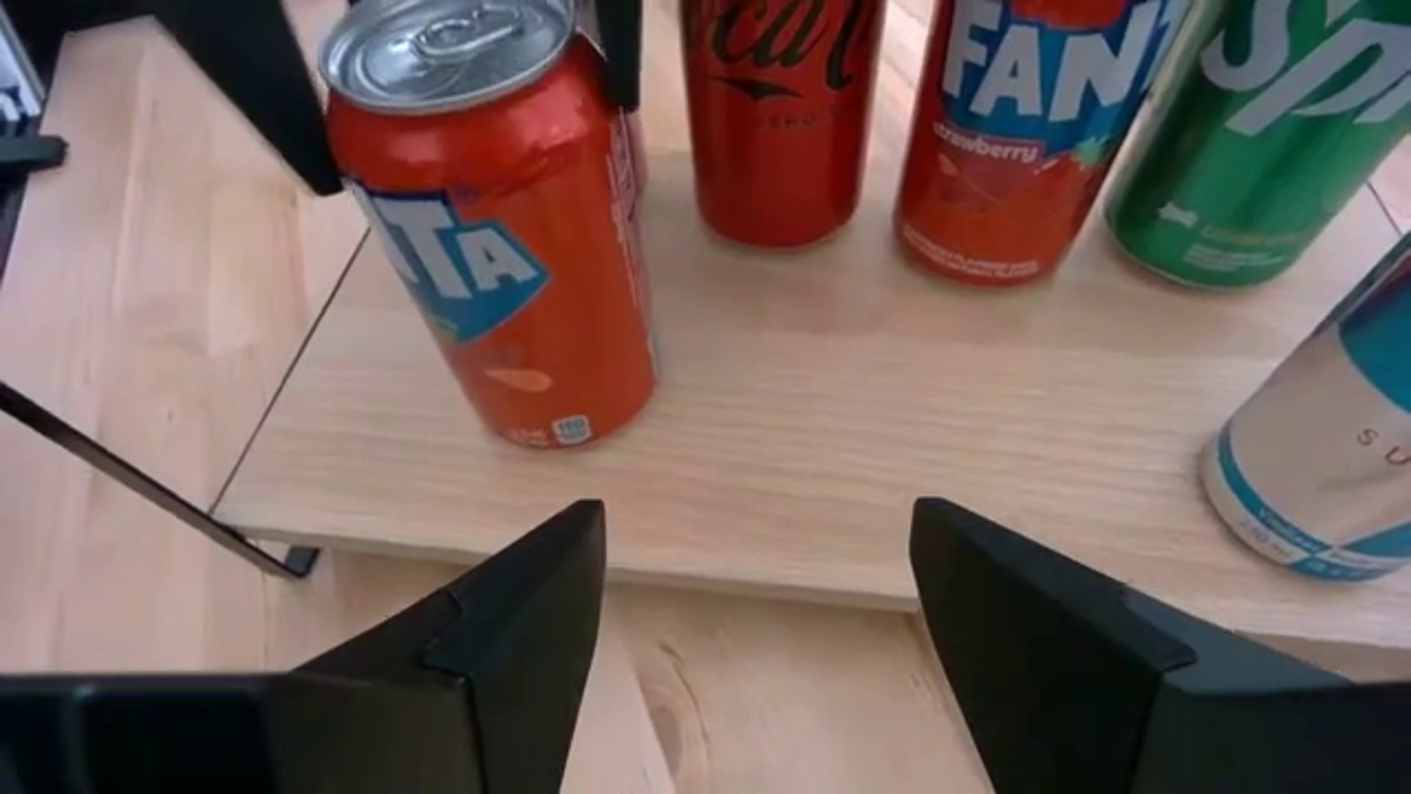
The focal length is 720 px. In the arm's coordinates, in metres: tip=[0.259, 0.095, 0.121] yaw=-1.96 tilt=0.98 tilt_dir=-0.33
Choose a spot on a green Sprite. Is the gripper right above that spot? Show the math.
Green Sprite: pixel (1257, 133)
Where the gripper would land: (772, 720)
Offset right in the picture ≈ 0.145 m
Offset up in the picture ≈ 0.133 m
Picture right, in the arm's axes = (cos(yaw), sin(yaw)) = (cos(-1.96), sin(-1.96)) = (-0.379, -0.925)
Picture up, in the arm's axes = (-sin(yaw), cos(yaw)) = (0.925, -0.379)
Move = offset right × picture right + offset up × picture up = 0.145 × (-0.379, -0.925) + 0.133 × (0.925, -0.379) = (0.068, -0.185) m
Target = tip + move = (0.259, 0.095) + (0.068, -0.185) = (0.327, -0.090) m
Distance to move = √(0.068² + (-0.185)²) = 0.197 m
Lined up (within 0.02 m)? 0.197 ≥ 0.02, so no
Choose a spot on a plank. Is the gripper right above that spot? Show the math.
Plank: pixel (885, 462)
Where the gripper would land: (772, 720)
Offset right in the picture ≈ 0.038 m
Offset up in the picture ≈ 0.065 m
Picture right, in the arm's axes = (cos(yaw), sin(yaw)) = (cos(-1.96), sin(-1.96)) = (-0.379, -0.925)
Picture up, in the arm's axes = (-sin(yaw), cos(yaw)) = (0.925, -0.379)
Move = offset right × picture right + offset up × picture up = 0.038 × (-0.379, -0.925) + 0.065 × (0.925, -0.379) = (0.046, -0.060) m
Target = tip + move = (0.259, 0.095) + (0.046, -0.060) = (0.305, 0.035) m
Distance to move = √(0.046² + (-0.060)²) = 0.076 m
Lined up (within 0.02 m)? 0.076 ≥ 0.02, so no
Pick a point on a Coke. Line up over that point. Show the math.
Coke: pixel (770, 111)
Where the gripper would land: (772, 720)
Offset right in the picture ≈ 0.007 m
Offset up in the picture ≈ 0.154 m
Picture right, in the arm's axes = (cos(yaw), sin(yaw)) = (cos(-1.96), sin(-1.96)) = (-0.379, -0.925)
Picture up, in the arm's axes = (-sin(yaw), cos(yaw)) = (0.925, -0.379)
Move = offset right × picture right + offset up × picture up = 0.007 × (-0.379, -0.925) + 0.154 × (0.925, -0.379) = (0.140, -0.065) m
Target = tip + move = (0.259, 0.095) + (0.140, -0.065) = (0.399, 0.030) m
Distance to move = √(0.140² + (-0.065)²) = 0.154 m
Lined up before moving (within 0.02 m)? 0.154 ≥ 0.02, so no
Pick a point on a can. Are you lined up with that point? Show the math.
Can: pixel (497, 243)
Where the gripper would land: (772, 720)
Offset right in the picture ≈ -0.056 m
Offset up in the picture ≈ 0.071 m
Picture right, in the arm's axes = (cos(yaw), sin(yaw)) = (cos(-1.96), sin(-1.96)) = (-0.379, -0.925)
Picture up, in the arm's axes = (-sin(yaw), cos(yaw)) = (0.925, -0.379)
Move = offset right × picture right + offset up × picture up = -0.056 × (-0.379, -0.925) + 0.071 × (0.925, -0.379) = (0.087, 0.025) m
Target = tip + move = (0.259, 0.095) + (0.087, 0.025) = (0.346, 0.120) m
Distance to move = √(0.087² + 0.025²) = 0.091 m
Lined up (within 0.02 m)? 0.091 ≥ 0.02, so no
